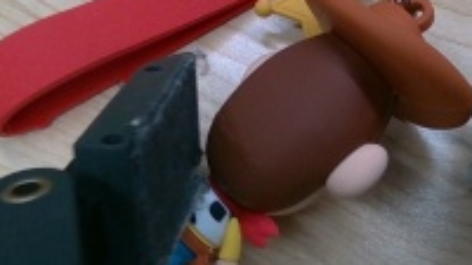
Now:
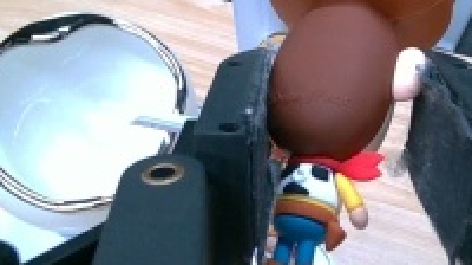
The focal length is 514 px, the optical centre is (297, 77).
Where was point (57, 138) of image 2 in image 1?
out of view
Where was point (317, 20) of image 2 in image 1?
moved
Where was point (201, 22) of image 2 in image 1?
out of view
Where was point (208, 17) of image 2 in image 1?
out of view
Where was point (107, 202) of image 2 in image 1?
out of view
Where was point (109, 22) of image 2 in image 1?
out of view
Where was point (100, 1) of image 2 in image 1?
out of view
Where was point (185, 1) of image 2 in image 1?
out of view
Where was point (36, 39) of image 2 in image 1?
out of view
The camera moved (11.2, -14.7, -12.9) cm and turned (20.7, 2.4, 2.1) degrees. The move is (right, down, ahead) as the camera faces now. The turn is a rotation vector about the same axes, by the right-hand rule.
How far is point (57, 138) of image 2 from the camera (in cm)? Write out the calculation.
Same point in image 1: out of view, so can't triangulate
Depth ~ 34.1 cm
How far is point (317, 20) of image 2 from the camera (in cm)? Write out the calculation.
Same point in image 1: it moved, so can't triangulate
Depth ~ 10.4 cm
